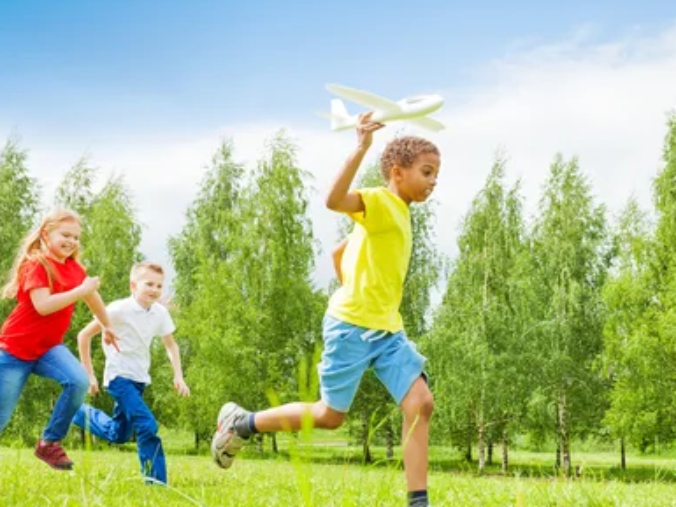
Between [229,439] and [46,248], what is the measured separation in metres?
2.45

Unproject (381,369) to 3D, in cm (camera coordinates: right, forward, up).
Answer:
(27, 529, -70)

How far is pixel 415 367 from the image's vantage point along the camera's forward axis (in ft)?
17.1

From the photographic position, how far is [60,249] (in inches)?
295

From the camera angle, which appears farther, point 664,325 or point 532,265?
point 532,265

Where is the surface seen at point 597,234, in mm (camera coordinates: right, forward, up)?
(11333, 37725, 844)

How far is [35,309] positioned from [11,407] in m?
0.81

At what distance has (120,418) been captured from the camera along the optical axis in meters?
8.26

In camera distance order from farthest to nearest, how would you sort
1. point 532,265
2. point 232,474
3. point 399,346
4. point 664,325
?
point 532,265 → point 664,325 → point 232,474 → point 399,346

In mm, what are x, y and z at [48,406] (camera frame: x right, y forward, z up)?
(-11480, 36182, -6086)

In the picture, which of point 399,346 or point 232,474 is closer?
point 399,346

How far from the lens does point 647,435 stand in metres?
30.9

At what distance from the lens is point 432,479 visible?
9402 millimetres

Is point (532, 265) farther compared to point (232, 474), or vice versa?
point (532, 265)

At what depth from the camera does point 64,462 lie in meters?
7.91

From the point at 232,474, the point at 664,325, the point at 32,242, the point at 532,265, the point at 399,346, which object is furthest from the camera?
the point at 532,265

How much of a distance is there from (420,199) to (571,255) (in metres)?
32.4

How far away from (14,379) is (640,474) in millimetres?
32859

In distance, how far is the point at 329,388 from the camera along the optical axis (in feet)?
18.2

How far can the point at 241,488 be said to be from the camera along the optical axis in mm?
7019

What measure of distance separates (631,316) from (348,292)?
94.7 ft

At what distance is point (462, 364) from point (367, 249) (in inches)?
1053

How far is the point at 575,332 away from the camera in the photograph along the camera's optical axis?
35373mm
